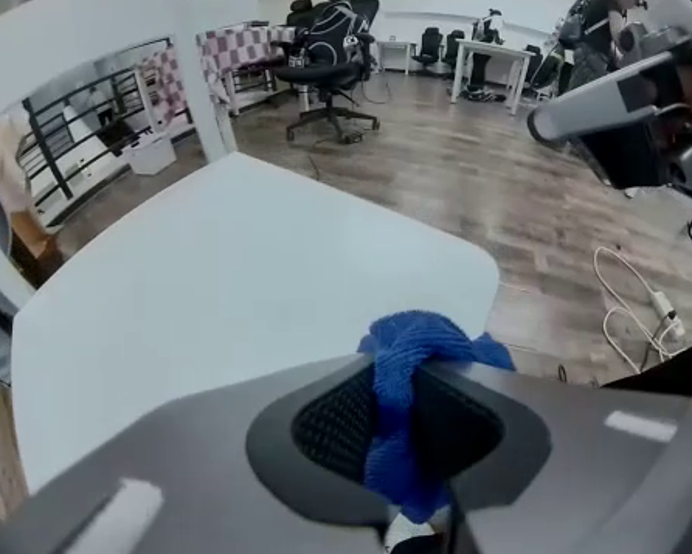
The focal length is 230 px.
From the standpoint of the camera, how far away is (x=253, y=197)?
244mm

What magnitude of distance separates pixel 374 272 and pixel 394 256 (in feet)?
0.070

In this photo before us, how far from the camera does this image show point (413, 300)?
156mm

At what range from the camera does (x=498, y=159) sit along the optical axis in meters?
1.142

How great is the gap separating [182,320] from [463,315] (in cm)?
19.8

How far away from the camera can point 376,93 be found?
227.3cm

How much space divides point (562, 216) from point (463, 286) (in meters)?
1.142

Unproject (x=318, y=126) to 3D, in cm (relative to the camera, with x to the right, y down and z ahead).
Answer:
(-24.7, -113.9, 158.2)

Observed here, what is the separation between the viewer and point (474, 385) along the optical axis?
2.67 inches

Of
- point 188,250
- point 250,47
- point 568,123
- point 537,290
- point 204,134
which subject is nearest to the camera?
point 568,123

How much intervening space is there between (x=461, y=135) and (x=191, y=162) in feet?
6.359

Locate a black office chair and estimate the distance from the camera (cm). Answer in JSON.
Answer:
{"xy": [329, 48], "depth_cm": 107.8}

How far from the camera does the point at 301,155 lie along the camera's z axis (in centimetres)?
126.0

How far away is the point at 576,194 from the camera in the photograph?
2.874ft

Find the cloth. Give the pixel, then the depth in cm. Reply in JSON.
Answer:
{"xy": [405, 380], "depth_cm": 9.4}

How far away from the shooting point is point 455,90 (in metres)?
2.067

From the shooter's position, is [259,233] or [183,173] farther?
[183,173]

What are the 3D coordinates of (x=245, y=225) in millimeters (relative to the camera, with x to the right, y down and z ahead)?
(-96, -46, 217)

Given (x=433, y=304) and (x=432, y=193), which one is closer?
(x=433, y=304)
